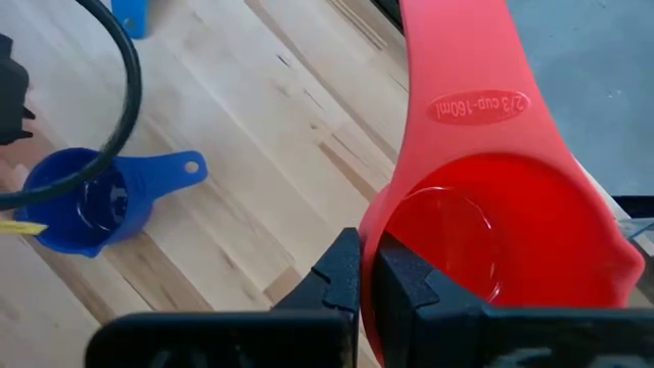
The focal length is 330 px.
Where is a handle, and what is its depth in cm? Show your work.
Position in the image: (161, 174)
Opposite edges: (160, 155), (164, 195)
Apparent size = sqrt((164 - 160)**2 + (195 - 155)**2) = 40 px
Actual size ~ 3.3 cm
Depth = focal length * actual size / apparent size = 330 * 3.3 / 40 = 27.2 cm
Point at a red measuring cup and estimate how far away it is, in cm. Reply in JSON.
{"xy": [488, 202], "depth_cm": 12.7}
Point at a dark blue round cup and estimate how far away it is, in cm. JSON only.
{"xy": [94, 216], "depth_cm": 31.4}
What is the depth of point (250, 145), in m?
0.324
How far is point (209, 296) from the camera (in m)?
0.315
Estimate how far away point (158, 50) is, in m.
0.326
